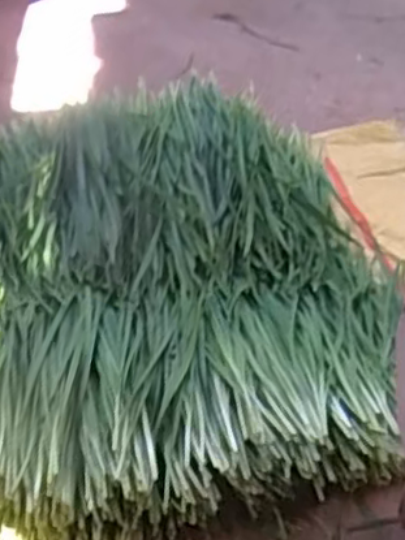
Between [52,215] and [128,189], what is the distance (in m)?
0.106

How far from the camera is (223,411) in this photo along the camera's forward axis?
2.682 ft

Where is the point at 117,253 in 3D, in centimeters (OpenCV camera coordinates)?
(-10.5, -2.1, 101.2)

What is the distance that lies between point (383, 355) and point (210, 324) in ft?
0.649

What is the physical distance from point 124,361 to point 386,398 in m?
0.276

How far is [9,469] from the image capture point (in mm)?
764

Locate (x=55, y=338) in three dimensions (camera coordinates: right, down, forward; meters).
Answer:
(-0.162, 0.076, 0.896)

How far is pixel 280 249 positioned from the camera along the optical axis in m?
1.065

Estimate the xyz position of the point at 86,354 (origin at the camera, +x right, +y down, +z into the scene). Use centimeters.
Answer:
(-12.5, 9.1, 88.0)

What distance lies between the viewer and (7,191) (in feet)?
3.677

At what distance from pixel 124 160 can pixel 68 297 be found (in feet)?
0.971

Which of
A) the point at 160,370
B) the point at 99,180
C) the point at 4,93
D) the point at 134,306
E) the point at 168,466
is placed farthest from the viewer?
the point at 4,93

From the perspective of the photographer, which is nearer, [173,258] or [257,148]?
[173,258]

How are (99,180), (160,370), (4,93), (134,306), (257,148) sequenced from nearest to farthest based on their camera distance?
(160,370)
(134,306)
(99,180)
(257,148)
(4,93)

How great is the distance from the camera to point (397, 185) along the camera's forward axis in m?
1.299

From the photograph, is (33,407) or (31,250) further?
(31,250)

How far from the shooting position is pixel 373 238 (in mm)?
1174

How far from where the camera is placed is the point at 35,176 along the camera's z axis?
114.9 cm

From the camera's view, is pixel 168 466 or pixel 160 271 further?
pixel 160 271

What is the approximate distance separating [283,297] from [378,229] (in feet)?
0.935

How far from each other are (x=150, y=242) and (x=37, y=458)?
13.97 inches

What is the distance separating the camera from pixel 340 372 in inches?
33.77

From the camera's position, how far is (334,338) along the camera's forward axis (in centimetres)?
91.8
